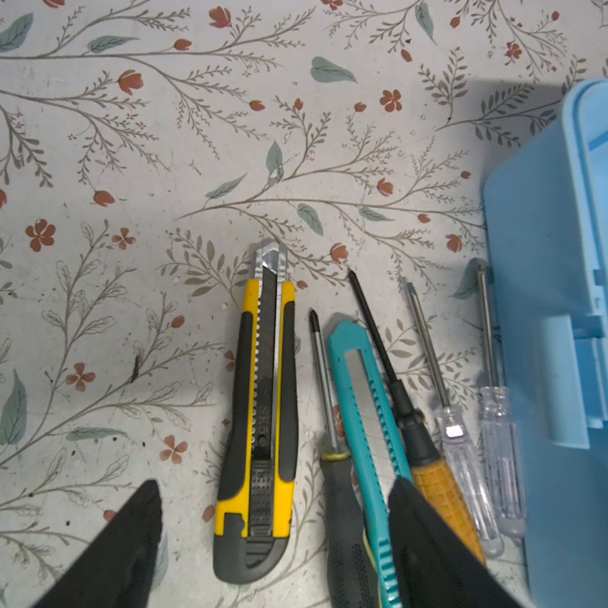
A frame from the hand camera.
If the image were flipped top-to-bottom, would the teal utility knife located at (365, 409) lie to the right or left of the yellow knife located at (263, 420)?

right

Consider two statements: the yellow knife located at (263, 420) is to the right of the teal utility knife located at (365, 409), and the yellow knife located at (263, 420) is to the left of the teal utility knife located at (365, 409). Which statement holds, the second claim or the first claim?

the second claim

